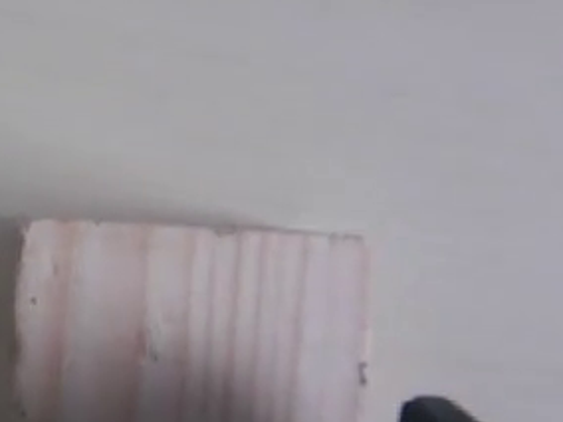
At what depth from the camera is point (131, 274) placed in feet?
0.434

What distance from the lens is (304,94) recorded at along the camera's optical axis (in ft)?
0.611

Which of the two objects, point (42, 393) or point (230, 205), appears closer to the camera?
point (42, 393)

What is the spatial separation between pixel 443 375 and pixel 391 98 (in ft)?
0.176

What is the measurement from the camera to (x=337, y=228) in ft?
0.616

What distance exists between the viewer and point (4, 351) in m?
0.174

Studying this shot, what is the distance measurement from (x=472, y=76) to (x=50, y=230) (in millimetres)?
97

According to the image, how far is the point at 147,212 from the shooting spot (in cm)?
18.0

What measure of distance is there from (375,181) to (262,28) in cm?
3.6

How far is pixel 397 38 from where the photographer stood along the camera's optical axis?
0.190 m

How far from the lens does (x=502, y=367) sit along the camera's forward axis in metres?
0.194

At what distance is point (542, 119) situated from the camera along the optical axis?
0.196 m

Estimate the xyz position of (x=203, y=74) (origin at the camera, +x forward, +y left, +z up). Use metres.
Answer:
(0.182, 0.015, 0.026)

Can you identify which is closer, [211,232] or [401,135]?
[211,232]

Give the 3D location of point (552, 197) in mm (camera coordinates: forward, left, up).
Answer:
(196, -51, 3)

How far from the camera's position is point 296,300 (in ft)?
0.450

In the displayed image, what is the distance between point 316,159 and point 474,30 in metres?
0.039

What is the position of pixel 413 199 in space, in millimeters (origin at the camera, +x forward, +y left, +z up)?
(191, -25, 2)

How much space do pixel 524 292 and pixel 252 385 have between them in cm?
7.8

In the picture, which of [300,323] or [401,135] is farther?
[401,135]

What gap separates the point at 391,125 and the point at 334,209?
0.019 metres
